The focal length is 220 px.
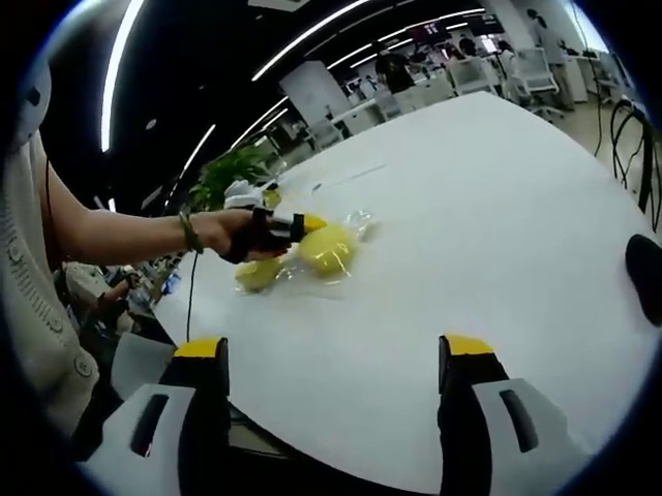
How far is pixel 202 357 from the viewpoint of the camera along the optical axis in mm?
76

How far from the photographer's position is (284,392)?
0.662 ft

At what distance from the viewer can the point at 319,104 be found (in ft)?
16.14

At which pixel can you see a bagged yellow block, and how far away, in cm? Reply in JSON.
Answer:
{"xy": [328, 248], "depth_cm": 30.1}

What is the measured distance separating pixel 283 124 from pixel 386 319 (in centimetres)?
632.3

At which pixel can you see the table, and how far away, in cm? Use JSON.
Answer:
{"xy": [497, 227], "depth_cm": 19.9}

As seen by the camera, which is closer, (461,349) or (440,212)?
(461,349)

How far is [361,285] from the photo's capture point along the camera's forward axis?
267mm

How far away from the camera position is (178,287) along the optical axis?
37.25 inches

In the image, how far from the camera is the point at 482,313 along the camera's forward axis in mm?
151

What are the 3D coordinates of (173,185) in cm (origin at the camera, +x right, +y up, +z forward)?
(-466.8, 174.2, 497.2)

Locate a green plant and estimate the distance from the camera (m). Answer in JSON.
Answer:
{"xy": [233, 171], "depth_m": 0.846}

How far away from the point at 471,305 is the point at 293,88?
6.36 metres

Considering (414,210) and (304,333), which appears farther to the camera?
(414,210)

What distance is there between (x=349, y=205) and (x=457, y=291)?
318mm

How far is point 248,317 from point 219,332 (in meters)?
0.10

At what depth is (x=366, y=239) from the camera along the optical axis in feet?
1.10

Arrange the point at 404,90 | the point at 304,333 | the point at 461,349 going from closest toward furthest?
1. the point at 461,349
2. the point at 304,333
3. the point at 404,90

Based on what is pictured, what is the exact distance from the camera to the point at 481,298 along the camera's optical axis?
161 millimetres

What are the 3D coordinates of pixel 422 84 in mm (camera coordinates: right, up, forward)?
(1149, 2066, 2066)
